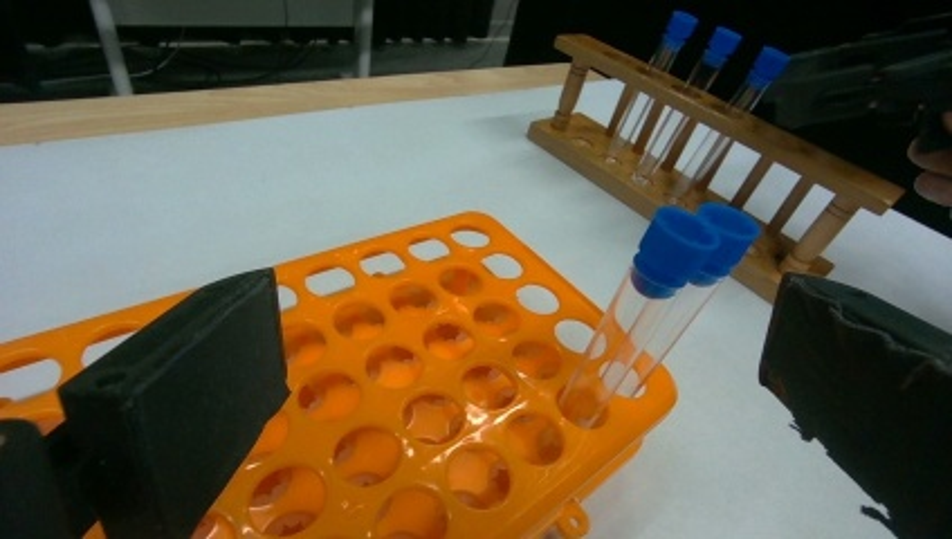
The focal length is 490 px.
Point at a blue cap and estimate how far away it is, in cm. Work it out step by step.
Location: (679, 241)
Opposite edges: (642, 290), (696, 215)
Size in pixels = sqrt((696 - 642)**2 + (290 - 215)**2) = 92 px
True size ~ 2.3 cm
Depth = focal length * true size / size in pixels = 490 * 2.3 / 92 = 12.2 cm
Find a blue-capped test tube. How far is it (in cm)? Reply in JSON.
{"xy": [726, 39], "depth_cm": 30.0}
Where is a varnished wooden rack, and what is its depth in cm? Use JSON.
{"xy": [573, 138], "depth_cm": 40.3}
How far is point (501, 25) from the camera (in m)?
2.63
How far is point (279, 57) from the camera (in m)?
1.94
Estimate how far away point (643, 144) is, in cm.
39.9
